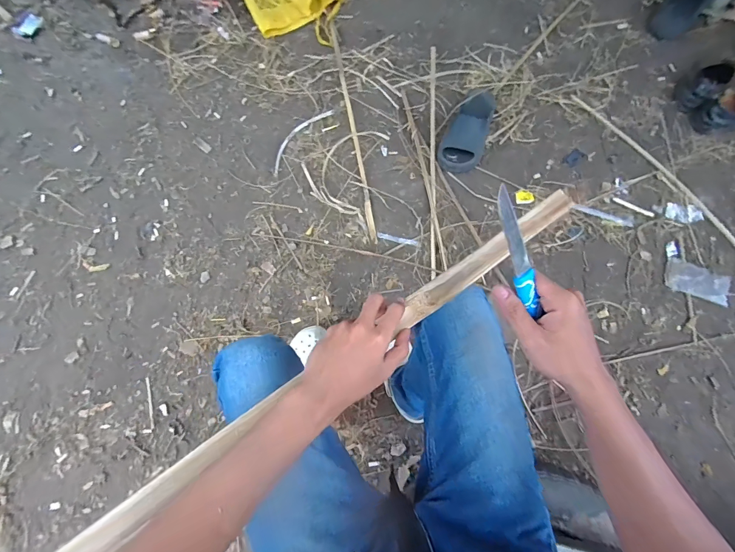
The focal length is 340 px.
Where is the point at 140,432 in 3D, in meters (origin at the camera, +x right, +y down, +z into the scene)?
(-0.543, 0.373, 0.822)

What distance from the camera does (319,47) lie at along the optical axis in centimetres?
116.7

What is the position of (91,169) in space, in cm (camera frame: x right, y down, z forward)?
(-83.4, -32.2, 104.1)

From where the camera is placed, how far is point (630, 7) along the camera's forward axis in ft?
3.875

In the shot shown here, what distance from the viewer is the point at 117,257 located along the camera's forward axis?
962 mm

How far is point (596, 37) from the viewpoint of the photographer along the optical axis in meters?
1.100

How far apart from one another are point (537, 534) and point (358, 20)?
145.9cm

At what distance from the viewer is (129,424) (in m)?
0.824

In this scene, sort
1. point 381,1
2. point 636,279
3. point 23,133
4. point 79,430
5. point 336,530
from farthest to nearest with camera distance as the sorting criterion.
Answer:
point 381,1
point 23,133
point 636,279
point 79,430
point 336,530

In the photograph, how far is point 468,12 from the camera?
1184 mm

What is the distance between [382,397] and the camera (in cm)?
85.7

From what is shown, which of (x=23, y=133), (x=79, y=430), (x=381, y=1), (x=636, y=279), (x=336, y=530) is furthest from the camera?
(x=381, y=1)

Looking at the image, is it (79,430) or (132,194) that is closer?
(79,430)

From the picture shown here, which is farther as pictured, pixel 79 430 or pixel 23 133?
pixel 23 133

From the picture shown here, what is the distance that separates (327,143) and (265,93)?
0.278 metres

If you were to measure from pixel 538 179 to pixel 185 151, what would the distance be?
1.073 meters

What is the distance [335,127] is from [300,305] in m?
0.576

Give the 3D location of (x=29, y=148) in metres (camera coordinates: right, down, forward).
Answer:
(-1.029, -0.389, 1.049)

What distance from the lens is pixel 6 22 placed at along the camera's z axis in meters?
1.218

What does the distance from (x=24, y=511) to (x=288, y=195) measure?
3.159 ft

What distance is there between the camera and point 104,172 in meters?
1.043

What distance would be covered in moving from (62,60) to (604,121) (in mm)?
1788

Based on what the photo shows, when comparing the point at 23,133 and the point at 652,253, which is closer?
the point at 652,253
